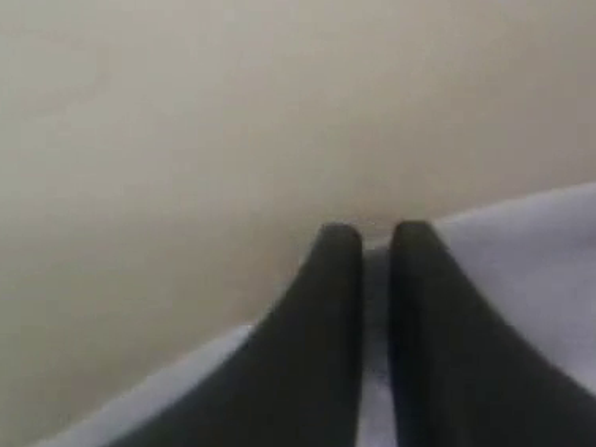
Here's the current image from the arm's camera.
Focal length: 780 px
Q1. The spot at 348,67 is how far from the camera (m)?
A1. ~0.129m.

Q2. How far is the spot at 16,210 from where the picture was taken (m)?
A2. ~0.133m.

Q3. is the camera less than 0.08m away from the spot at 520,259
Answer yes or no.
A3. No.

Q4. How far is the spot at 190,139 from where the picture was taken (m)?
A4. ~0.131m.

Q5. distance camera the spot at 108,78
Measure in m.
A5. ~0.131m.

Q6. please estimate depth for the spot at 211,79
Measure in m.
A6. ~0.130m.

Q7. Say the depth of the spot at 220,294. Measure in m.
A7. ~0.133m.

